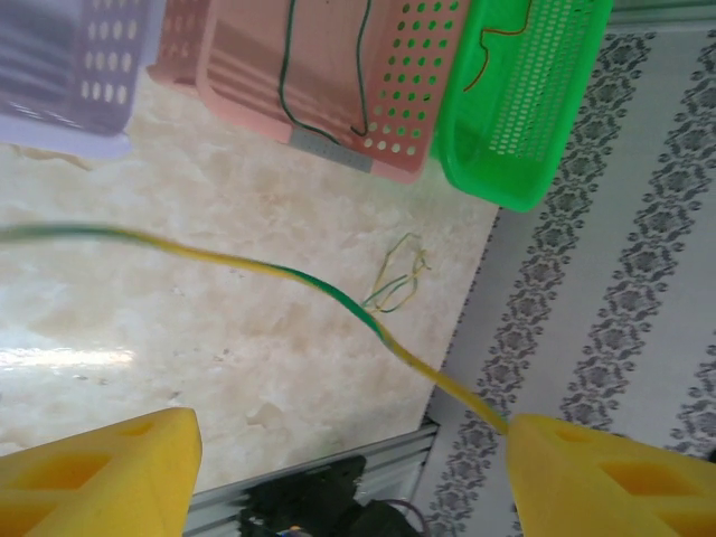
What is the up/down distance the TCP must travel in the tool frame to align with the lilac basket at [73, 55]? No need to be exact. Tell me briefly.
Go 74 millimetres up.

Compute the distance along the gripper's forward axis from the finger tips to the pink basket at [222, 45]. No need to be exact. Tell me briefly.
It's 264 millimetres.

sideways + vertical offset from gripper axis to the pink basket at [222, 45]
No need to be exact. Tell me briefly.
Needs 90 millimetres left and 80 millimetres up to point at the pink basket at [222, 45].

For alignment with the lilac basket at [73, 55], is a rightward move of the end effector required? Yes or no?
no

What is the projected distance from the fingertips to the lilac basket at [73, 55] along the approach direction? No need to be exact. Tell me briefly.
197 millimetres forward.

